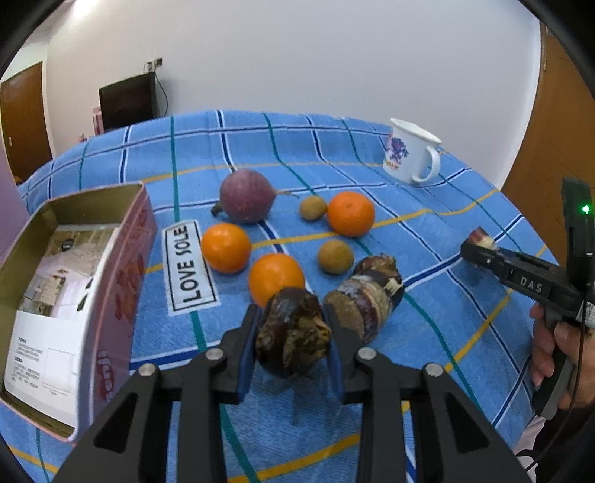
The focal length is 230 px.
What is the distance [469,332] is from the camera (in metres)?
0.15

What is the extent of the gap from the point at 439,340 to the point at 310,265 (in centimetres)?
12.2

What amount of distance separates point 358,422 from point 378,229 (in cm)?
18.8

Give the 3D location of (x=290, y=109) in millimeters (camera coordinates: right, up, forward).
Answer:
(-7, 846, 1135)

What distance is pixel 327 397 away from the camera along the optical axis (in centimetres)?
10.7

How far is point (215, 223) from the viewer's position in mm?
203

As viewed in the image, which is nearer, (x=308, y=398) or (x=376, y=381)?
(x=376, y=381)

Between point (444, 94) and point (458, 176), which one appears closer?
point (458, 176)

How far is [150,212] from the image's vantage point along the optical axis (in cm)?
17.0

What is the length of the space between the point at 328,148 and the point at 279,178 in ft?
0.47

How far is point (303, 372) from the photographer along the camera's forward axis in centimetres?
9.2

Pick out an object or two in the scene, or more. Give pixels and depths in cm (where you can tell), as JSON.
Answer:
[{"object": "open pink tin box", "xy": [122, 267], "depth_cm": 11.7}, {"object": "dark brown water chestnut", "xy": [293, 333]}, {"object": "purple round fruit", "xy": [247, 195], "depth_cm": 17.8}, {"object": "blue checked cloth", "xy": [427, 333], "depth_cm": 14.2}]

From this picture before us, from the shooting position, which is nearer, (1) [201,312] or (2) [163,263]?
(1) [201,312]

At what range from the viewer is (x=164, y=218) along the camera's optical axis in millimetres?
200

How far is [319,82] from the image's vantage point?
3.229 ft

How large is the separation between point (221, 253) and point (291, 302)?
0.249 ft

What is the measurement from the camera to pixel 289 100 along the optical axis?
1097 mm

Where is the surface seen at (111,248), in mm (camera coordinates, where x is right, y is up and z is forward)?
(-109, 4, 106)
